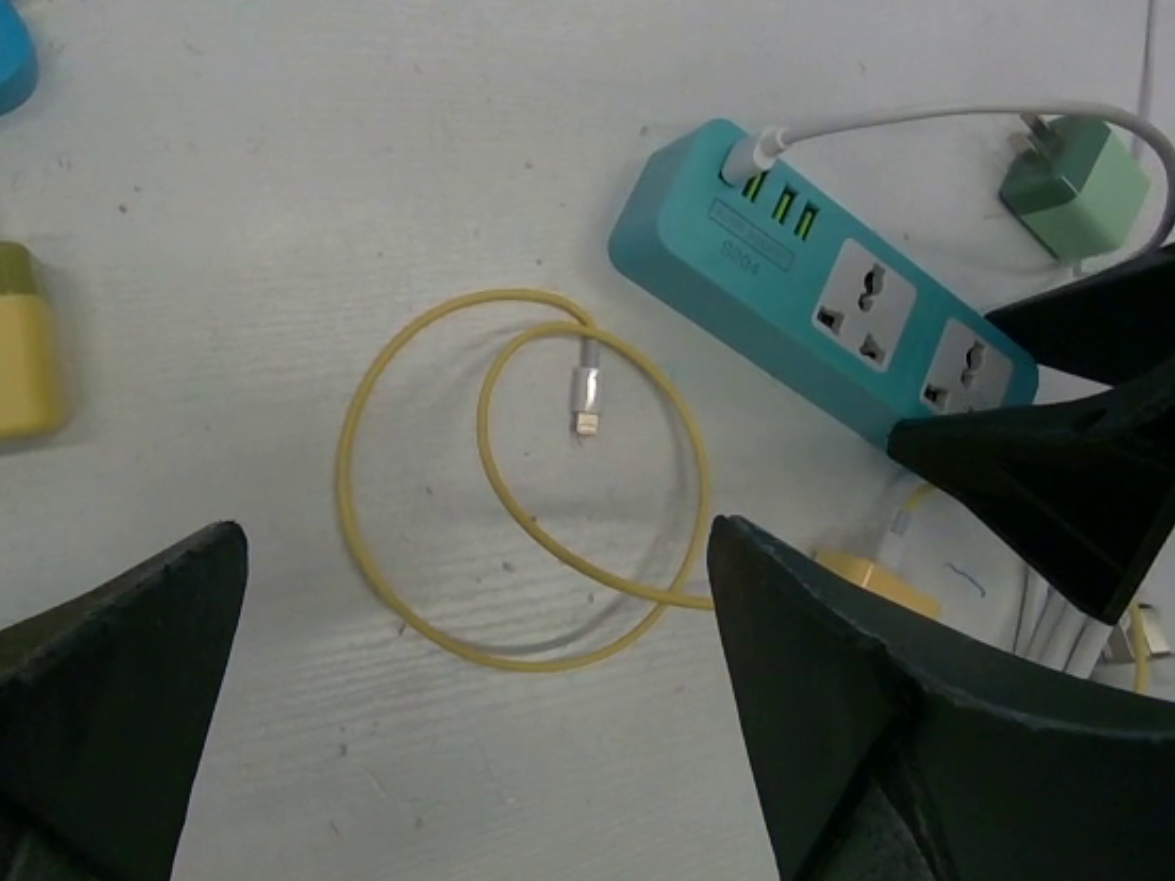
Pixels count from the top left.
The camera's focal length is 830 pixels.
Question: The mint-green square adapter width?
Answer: about 2.0 inches

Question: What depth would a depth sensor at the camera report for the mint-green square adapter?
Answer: about 12.3 inches

